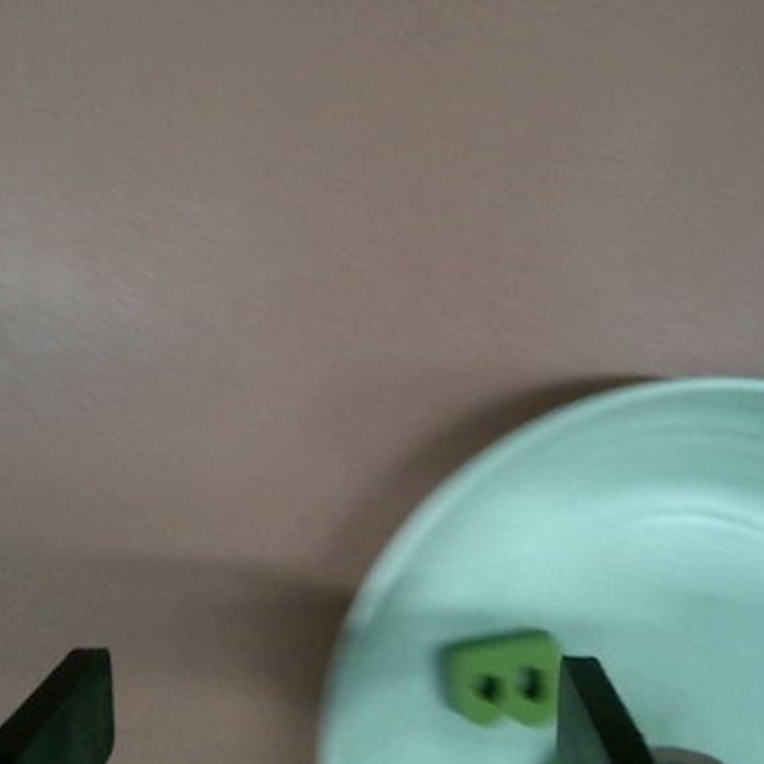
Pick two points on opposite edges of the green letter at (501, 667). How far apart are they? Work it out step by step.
True span ~ 2.5 cm
Edges: (501, 635), (501, 721)
Apparent span = 721 - 635 = 86 px
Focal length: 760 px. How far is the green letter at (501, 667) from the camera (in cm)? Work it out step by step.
Depth = focal length * true span / apparent span = 760 * 2.5 / 86 = 22.1 cm
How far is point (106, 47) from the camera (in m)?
0.211
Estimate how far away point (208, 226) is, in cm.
21.4
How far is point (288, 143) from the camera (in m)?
0.213
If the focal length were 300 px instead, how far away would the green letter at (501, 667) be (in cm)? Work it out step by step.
Depth = focal length * true span / apparent span = 300 * 2.5 / 86 = 8.7 cm
